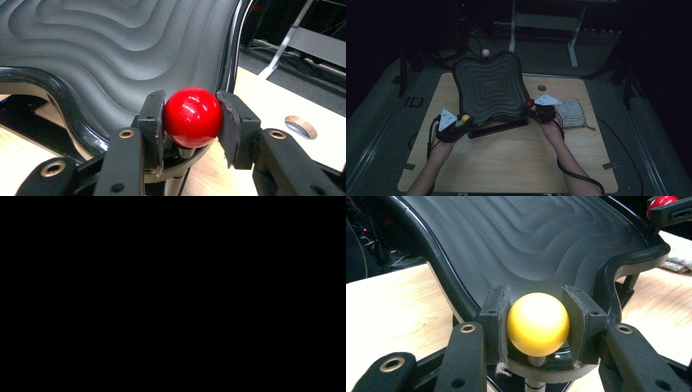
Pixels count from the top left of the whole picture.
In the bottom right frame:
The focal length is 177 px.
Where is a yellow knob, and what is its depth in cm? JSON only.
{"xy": [538, 322], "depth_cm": 7.8}
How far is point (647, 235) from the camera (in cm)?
24.6
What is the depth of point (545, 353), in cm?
7.9
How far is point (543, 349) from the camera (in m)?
0.078
